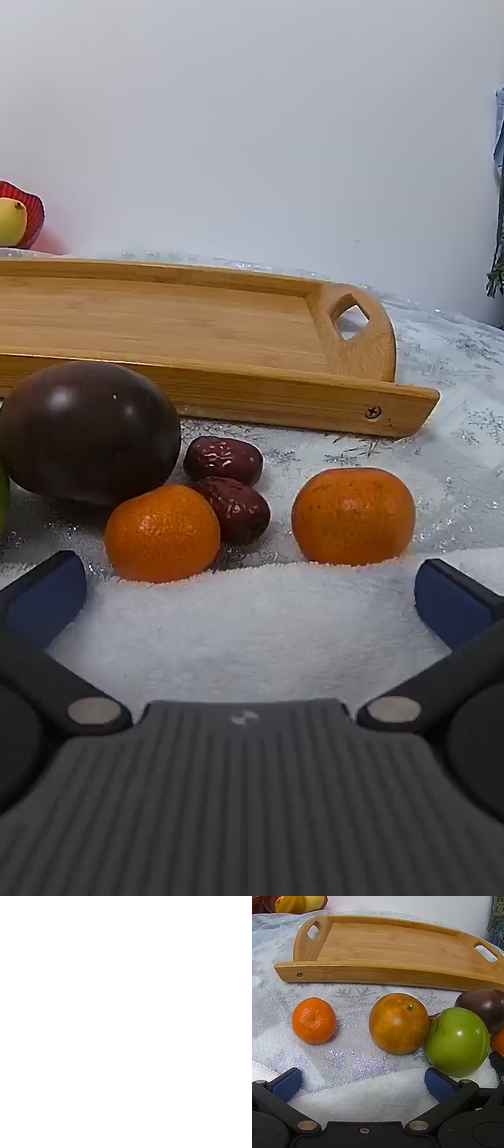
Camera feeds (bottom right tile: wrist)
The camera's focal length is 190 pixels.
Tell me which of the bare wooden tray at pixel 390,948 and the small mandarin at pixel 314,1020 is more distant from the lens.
the bare wooden tray
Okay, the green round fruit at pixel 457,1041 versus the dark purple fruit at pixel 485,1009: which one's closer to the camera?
the green round fruit
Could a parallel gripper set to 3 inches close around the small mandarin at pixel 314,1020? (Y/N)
Y
